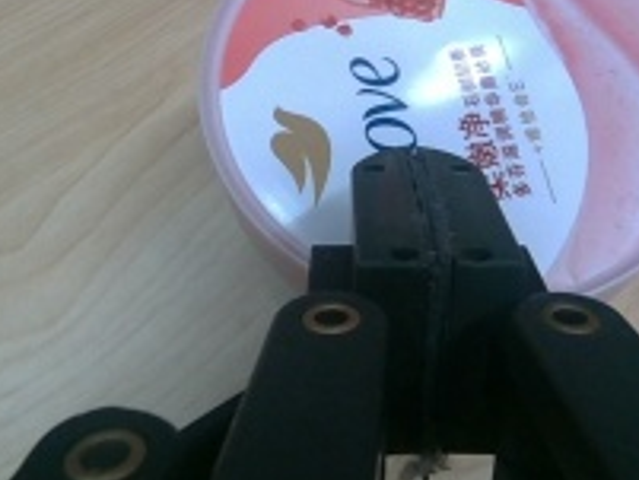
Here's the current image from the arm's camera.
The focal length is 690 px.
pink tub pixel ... <468, 74>
